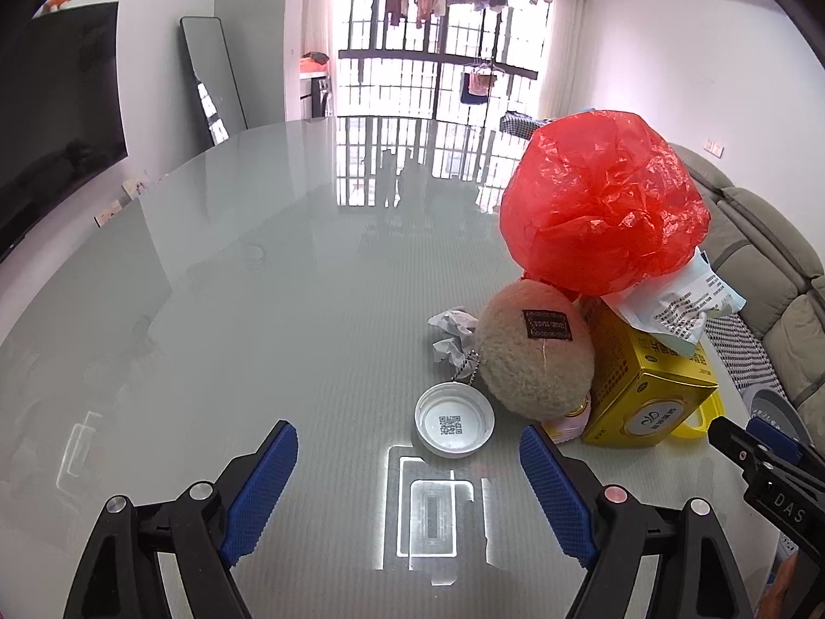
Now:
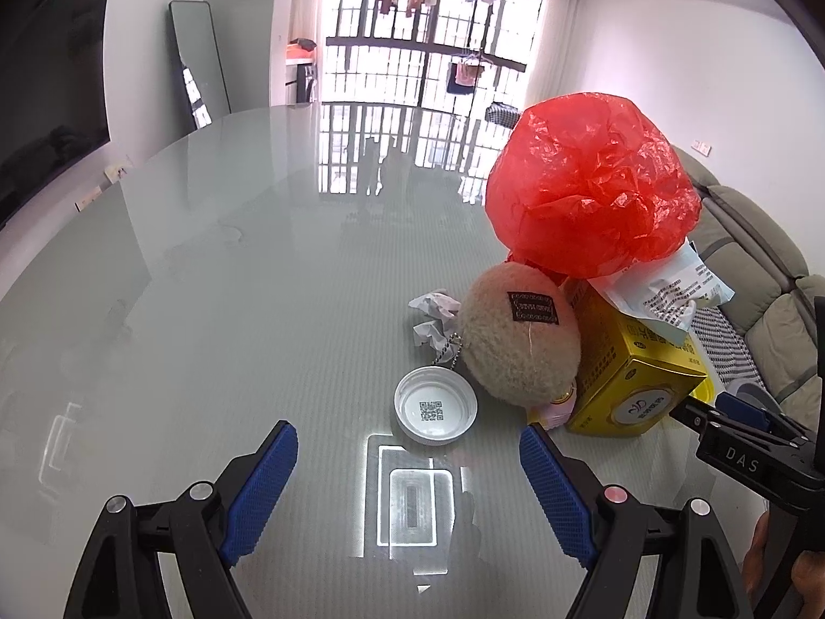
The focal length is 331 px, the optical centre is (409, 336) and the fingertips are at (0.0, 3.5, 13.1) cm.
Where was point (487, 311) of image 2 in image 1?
[502, 329]
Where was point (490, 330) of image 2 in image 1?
[505, 348]
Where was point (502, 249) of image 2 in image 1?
[517, 266]
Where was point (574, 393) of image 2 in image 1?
[588, 406]
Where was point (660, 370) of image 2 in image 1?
[670, 382]
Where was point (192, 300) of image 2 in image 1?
[216, 317]
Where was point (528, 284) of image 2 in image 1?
[542, 301]
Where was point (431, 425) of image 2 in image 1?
[450, 438]
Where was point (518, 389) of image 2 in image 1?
[532, 403]
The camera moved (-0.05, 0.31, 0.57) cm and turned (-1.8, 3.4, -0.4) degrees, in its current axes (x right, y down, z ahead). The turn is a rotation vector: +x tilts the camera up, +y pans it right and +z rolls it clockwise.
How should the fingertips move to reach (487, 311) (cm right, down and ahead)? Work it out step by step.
Same point in image 1: (502, 329)
Lens distortion: small
Without the rotation = (502, 329) rotated by (1.8, -3.4, 0.4) degrees = (481, 319)
Disparity in y = 319 - 311 = 8 px, too small to triangulate
Depth ~ 13.9 cm
Right of the camera = (x - centre x) * depth / focal length = (487 - 409) * 13.9 / 331 = 3.3 cm
Down from the camera = (y - centre y) * depth / focal length = (311 - 336) * 13.9 / 331 = -1.0 cm
Offset = (right, down, depth) - fingertips = (3.3, -1.0, 13.9) - (0.0, 3.5, 13.1) = (3.3, -4.5, 0.8) cm
Between the fingers? no
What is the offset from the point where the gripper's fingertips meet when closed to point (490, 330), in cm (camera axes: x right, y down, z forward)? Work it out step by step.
Same point in image 1: (505, 348)
Lens distortion: small
Without the rotation = (505, 348) rotated by (1.8, -3.4, 0.4) degrees = (484, 338)
Disparity in y = 338 - 330 = 8 px, too small to triangulate
Depth ~ 13.6 cm
Right of the camera = (x - centre x) * depth / focal length = (490 - 409) * 13.6 / 331 = 3.3 cm
Down from the camera = (y - centre y) * depth / focal length = (330 - 336) * 13.6 / 331 = -0.2 cm
Offset = (right, down, depth) - fingertips = (3.3, -0.2, 13.6) - (0.0, 3.5, 13.1) = (3.3, -3.7, 0.5) cm
Between the fingers? no
